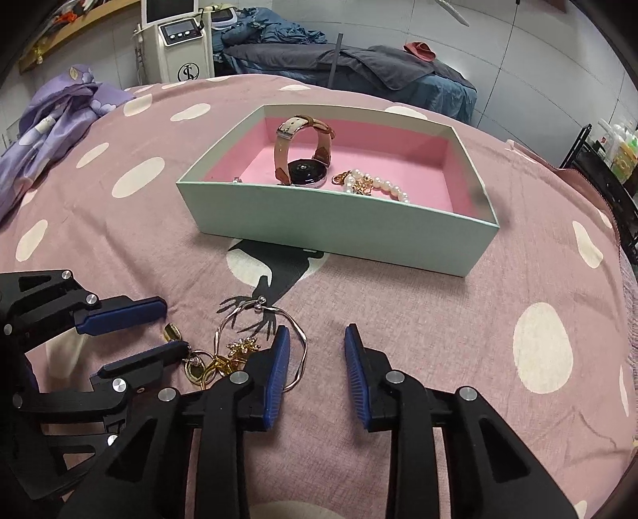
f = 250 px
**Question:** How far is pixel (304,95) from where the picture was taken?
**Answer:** Close to 326 mm.

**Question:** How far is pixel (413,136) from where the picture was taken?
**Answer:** Close to 207 mm.

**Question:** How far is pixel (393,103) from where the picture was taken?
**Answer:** Close to 348 mm.

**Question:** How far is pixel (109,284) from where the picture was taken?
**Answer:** Close to 130 mm.

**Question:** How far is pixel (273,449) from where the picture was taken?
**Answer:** Close to 87 mm.

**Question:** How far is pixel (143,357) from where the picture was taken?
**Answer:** Close to 89 mm.

